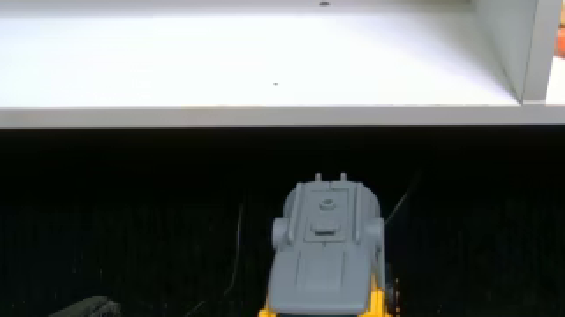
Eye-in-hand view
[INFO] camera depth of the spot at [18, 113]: 323 mm
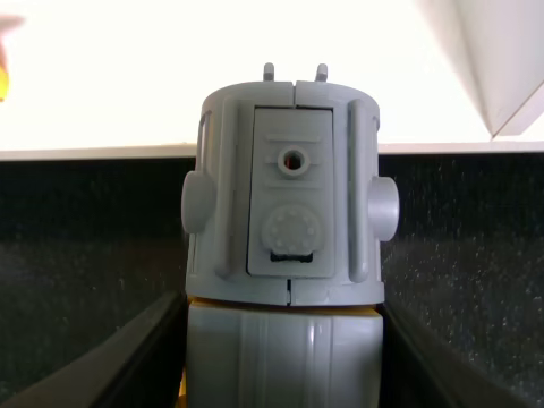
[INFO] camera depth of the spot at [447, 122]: 186 mm
